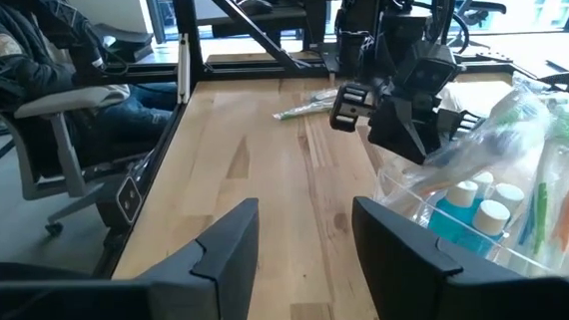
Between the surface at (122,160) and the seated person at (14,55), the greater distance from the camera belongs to the surface at (122,160).
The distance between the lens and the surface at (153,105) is 119.5 cm.
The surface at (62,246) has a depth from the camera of 135.0 cm.
